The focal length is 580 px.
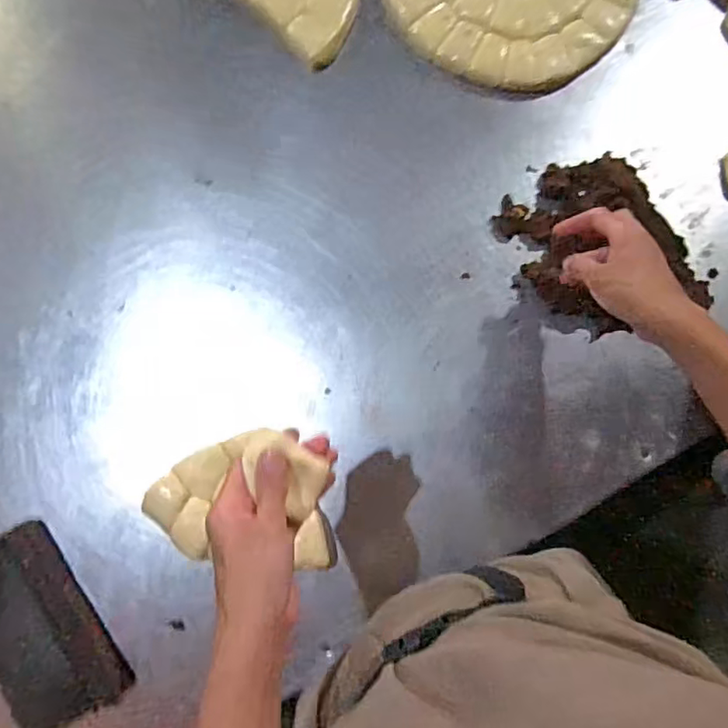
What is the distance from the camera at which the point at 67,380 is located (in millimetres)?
670

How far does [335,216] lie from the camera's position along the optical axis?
0.68 metres

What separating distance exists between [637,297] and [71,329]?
22.92 inches

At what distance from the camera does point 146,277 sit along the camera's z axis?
677 mm

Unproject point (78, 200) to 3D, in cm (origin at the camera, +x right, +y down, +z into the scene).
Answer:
(-31.7, -18.3, 70.5)

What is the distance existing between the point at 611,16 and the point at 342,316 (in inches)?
18.62

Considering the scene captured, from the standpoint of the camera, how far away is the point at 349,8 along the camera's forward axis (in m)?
0.69

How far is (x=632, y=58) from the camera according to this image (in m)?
0.66

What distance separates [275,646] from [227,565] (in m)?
0.07

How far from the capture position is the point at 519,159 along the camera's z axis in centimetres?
66.6

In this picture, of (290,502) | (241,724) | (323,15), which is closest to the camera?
(241,724)

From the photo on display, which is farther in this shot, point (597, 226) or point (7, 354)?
point (7, 354)

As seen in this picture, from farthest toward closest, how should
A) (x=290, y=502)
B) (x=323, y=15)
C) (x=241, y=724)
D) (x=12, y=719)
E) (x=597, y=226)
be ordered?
(x=323, y=15) → (x=12, y=719) → (x=597, y=226) → (x=290, y=502) → (x=241, y=724)

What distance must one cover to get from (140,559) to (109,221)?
37.1 centimetres

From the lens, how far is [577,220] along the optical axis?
521mm

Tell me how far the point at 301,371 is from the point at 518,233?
288 millimetres

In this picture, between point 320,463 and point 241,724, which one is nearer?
point 241,724

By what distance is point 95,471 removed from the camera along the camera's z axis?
25.81 inches

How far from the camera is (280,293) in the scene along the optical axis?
0.67 m

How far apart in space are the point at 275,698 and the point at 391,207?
503 mm

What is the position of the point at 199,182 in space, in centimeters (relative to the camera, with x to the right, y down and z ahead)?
(-18.3, -20.6, 69.5)

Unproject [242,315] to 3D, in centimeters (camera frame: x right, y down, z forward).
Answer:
(-13.1, -5.2, 66.5)
